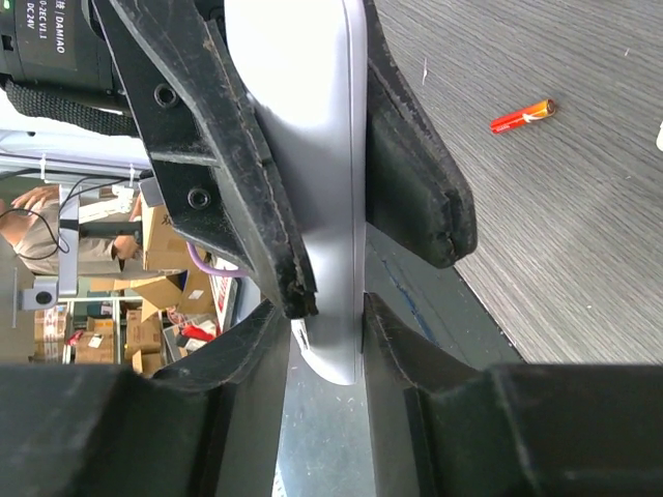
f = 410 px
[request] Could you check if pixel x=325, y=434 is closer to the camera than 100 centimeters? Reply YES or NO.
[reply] YES
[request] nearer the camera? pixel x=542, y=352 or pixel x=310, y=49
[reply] Pixel x=310, y=49 is closer.
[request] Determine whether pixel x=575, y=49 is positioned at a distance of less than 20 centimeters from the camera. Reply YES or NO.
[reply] NO
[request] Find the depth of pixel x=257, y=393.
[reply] It's about 7.6 centimeters away.
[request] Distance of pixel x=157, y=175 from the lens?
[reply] Close to 11.9 centimeters.
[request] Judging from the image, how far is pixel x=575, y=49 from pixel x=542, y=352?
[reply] My estimate is 18.9 centimeters.
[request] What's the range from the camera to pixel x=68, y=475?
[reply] I'd estimate 2.9 centimeters.
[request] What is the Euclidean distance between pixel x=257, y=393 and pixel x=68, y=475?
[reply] About 4.8 centimeters.
